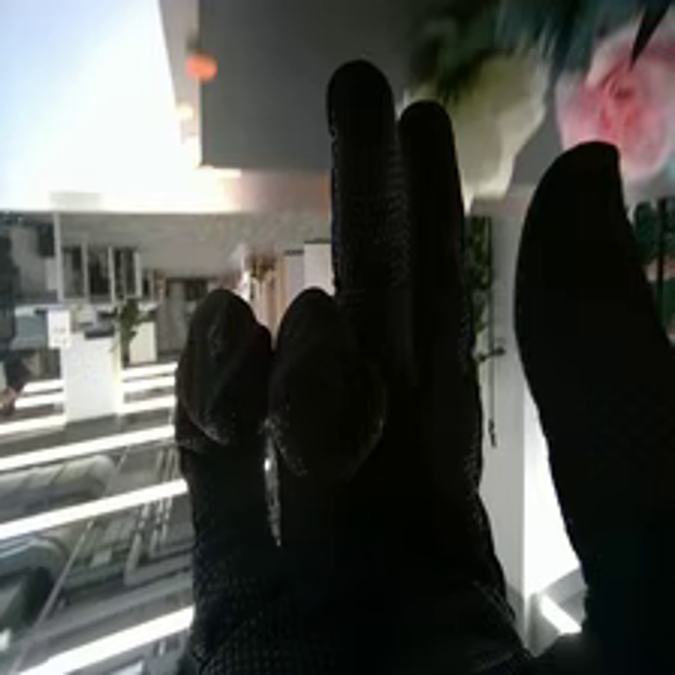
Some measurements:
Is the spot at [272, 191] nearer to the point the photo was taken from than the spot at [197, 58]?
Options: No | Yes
No
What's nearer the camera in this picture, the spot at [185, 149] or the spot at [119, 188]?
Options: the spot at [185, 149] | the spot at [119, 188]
the spot at [185, 149]
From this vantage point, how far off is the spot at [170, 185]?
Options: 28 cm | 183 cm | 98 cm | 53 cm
28 cm
